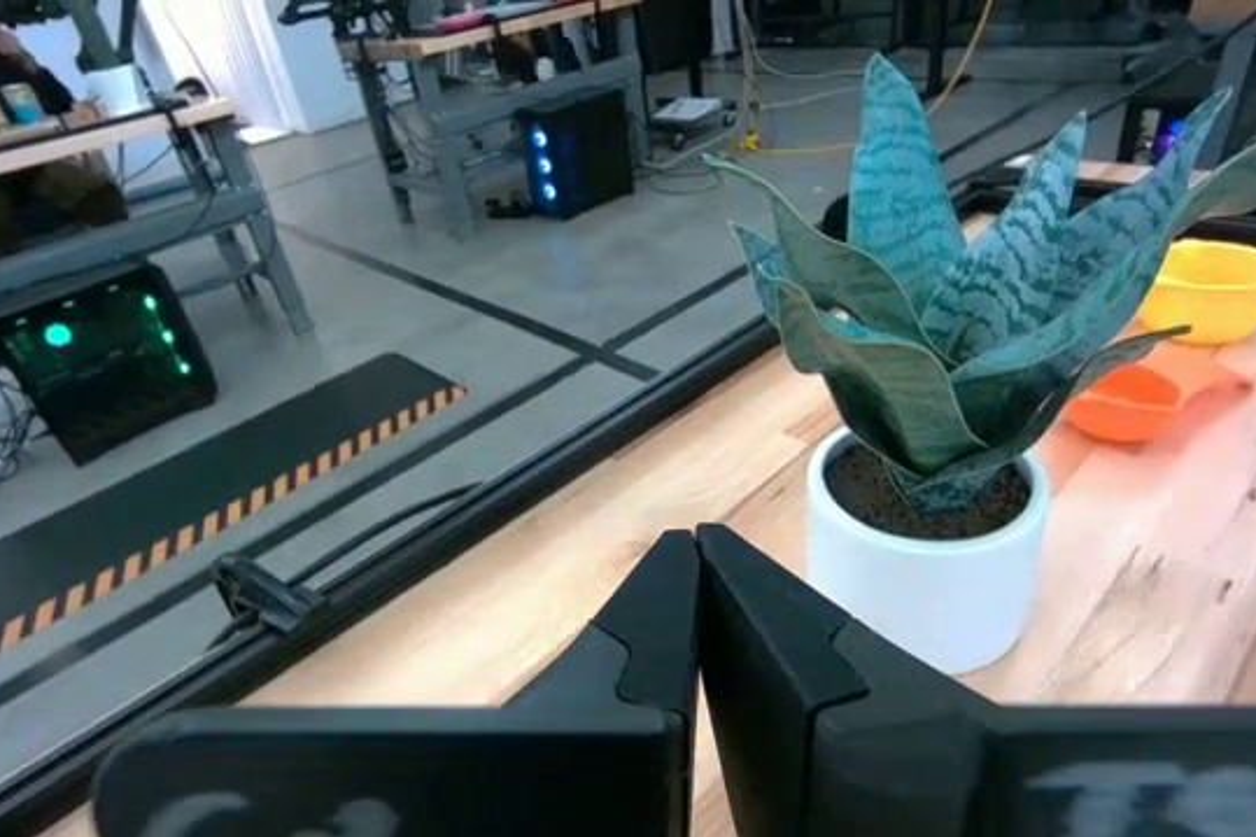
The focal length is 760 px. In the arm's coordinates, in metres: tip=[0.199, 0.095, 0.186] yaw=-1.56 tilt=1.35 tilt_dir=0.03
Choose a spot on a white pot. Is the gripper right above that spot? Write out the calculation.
White pot: at (942, 595)
Spot straight below the gripper: below the image
Error right in the image: about 0.100 m
Error up in the image: about 0.132 m
Image right, in the arm's axes = (cos(yaw), sin(yaw)) = (cos(-1.56), sin(-1.56)) = (0.011, -1.000)
Image up, in the arm's axes = (-sin(yaw), cos(yaw)) = (1.000, 0.011)
Move = error right * image right + error up * image up = 0.100 * (0.011, -1.000) + 0.132 * (1.000, 0.011) = (0.133, -0.099) m
Goal = tip + move = (0.199, 0.095) + (0.133, -0.099) = (0.332, -0.004) m
Length of the move = sqrt(0.133^2 + (-0.099)^2) = 0.166 m
Lined up (within 0.02 m)? 0.166 >= 0.02, so no
